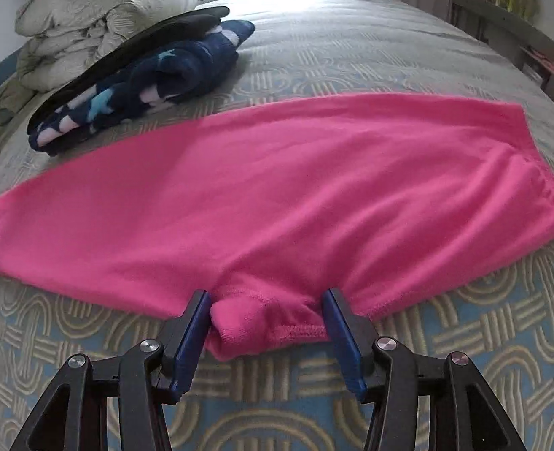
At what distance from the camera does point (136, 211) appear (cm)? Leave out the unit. 16.7
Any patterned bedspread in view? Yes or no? Yes
